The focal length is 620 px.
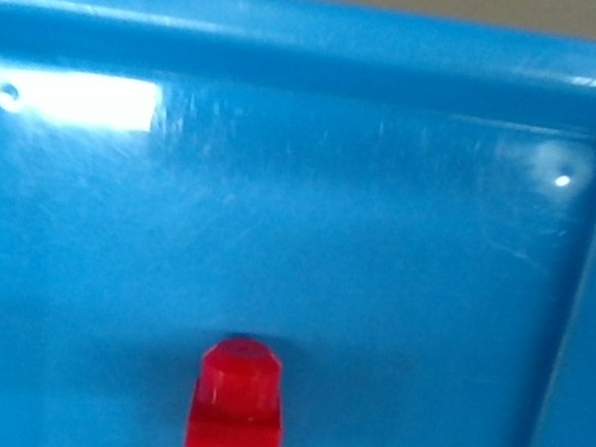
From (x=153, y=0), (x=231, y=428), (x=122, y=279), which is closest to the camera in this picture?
(x=153, y=0)

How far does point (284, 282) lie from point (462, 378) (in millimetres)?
75

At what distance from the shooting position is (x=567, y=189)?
21.6cm

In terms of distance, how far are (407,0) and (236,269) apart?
0.102 metres

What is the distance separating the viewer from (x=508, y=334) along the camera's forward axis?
225mm

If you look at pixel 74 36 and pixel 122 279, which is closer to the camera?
pixel 74 36

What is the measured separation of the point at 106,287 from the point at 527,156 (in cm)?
14.9

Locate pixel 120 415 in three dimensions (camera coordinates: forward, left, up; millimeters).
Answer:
(222, 66, -72)

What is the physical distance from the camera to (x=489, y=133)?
0.691 feet

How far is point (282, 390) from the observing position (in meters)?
0.224

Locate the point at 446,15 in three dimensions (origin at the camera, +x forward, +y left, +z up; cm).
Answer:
(20.5, -4.6, 6.4)

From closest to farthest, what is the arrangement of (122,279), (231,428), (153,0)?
(153,0)
(231,428)
(122,279)

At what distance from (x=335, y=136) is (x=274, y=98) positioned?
0.91 inches

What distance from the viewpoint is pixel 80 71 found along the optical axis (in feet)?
0.651

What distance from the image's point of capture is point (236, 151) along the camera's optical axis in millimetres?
207

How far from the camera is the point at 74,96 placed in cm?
20.0

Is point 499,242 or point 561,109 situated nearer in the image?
point 561,109

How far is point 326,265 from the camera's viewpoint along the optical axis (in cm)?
21.6

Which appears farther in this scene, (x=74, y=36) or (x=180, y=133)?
(x=180, y=133)

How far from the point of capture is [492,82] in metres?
0.182

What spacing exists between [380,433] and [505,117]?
0.120 m

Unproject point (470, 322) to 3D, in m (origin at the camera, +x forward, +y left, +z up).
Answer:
(0.223, -0.061, -0.036)

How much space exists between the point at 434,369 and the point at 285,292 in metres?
0.062
